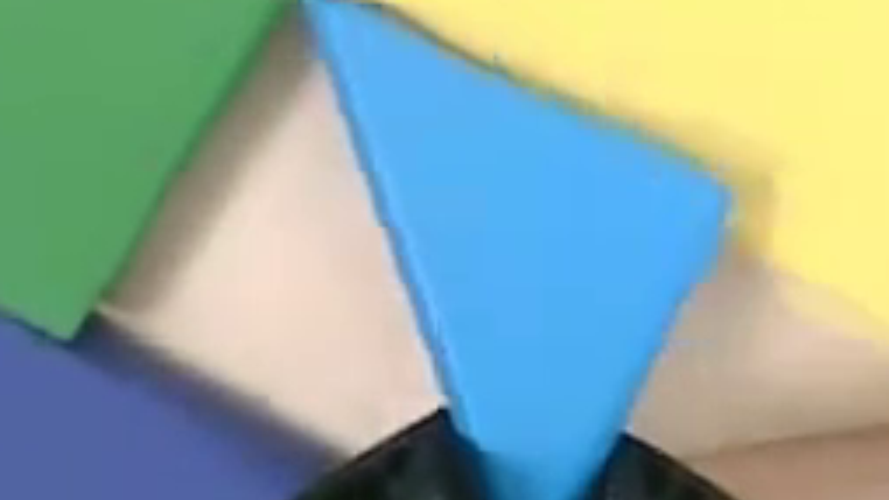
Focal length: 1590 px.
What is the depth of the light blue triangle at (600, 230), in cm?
12.6
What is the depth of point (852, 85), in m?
0.14
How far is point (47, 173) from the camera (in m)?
0.13
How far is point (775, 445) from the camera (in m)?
0.16
